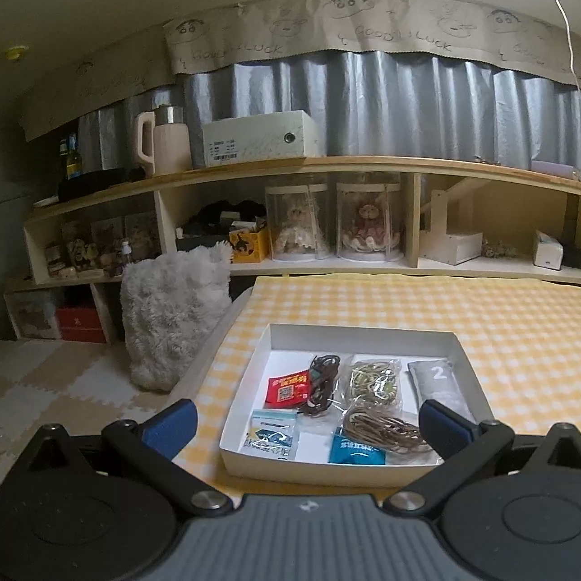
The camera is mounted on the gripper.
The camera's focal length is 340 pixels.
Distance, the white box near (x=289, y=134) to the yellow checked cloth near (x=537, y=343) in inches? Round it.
28 inches.
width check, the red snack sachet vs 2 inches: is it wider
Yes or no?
Yes.
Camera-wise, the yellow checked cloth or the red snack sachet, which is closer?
The red snack sachet.
